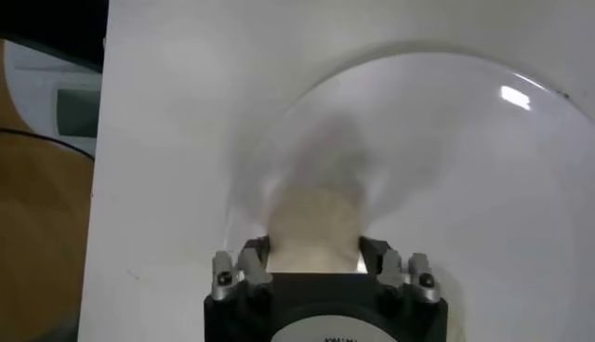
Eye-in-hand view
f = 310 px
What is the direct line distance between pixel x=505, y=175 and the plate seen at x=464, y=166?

approximately 3.3 cm

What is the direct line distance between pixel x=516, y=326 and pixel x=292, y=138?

approximately 23.5 cm

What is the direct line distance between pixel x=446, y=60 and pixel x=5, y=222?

approximately 141.5 cm

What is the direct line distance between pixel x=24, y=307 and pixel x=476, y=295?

approximately 140.0 cm

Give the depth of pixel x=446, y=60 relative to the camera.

approximately 23.5 cm

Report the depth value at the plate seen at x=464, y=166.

approximately 25.0 cm

